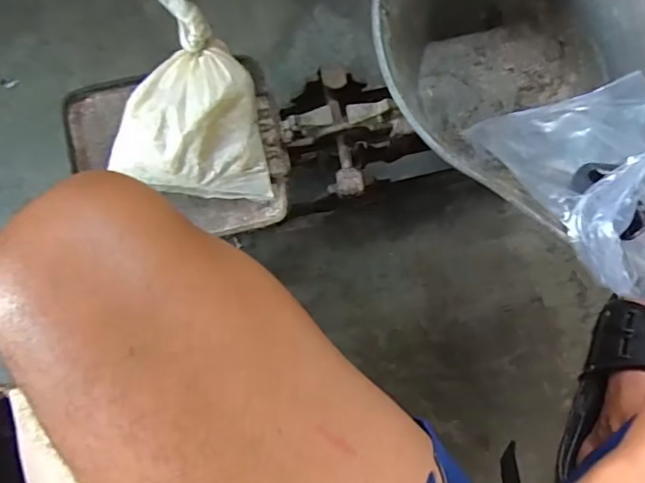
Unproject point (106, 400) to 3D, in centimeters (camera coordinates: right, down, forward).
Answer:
(-9.4, 7.0, 23.3)

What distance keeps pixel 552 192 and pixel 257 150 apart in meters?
0.238

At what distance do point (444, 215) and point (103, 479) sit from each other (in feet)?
1.487

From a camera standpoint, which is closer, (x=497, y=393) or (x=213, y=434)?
(x=213, y=434)

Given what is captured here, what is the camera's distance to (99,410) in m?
0.235

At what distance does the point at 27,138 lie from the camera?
0.645 meters

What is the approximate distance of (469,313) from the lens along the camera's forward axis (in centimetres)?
59.8

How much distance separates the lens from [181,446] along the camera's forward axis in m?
0.238

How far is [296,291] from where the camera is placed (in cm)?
59.6

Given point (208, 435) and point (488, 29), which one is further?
point (488, 29)

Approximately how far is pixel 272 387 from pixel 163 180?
254 millimetres

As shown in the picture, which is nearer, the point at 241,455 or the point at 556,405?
the point at 241,455

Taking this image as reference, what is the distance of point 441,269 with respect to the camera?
0.604 meters

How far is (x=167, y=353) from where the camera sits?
0.769 feet

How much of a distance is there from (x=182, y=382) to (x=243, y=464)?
0.160 feet

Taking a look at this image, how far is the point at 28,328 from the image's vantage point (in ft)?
0.753

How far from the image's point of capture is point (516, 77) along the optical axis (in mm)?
438

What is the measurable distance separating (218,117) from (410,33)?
16.8 centimetres

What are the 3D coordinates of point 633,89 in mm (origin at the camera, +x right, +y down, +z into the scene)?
(236, -116, 380)

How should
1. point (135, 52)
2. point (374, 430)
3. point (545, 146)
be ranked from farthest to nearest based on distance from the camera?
1. point (135, 52)
2. point (545, 146)
3. point (374, 430)

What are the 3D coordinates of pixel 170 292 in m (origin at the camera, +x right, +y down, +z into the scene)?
(-0.068, 0.023, 0.238)

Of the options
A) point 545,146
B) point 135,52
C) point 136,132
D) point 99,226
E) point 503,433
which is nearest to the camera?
point 99,226

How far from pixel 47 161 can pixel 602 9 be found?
623mm
